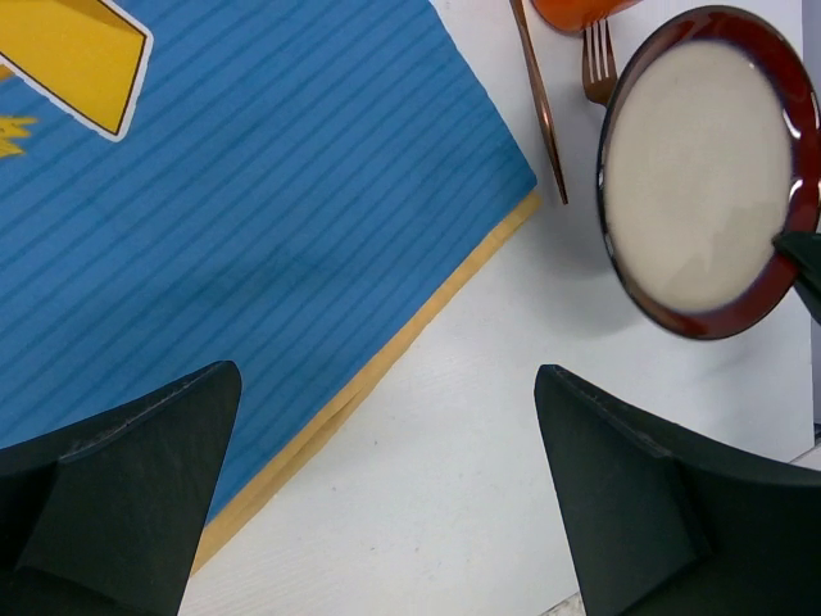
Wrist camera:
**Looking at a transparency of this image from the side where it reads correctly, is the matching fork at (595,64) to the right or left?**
Right.

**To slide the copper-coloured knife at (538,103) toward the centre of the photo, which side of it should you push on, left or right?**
Right.

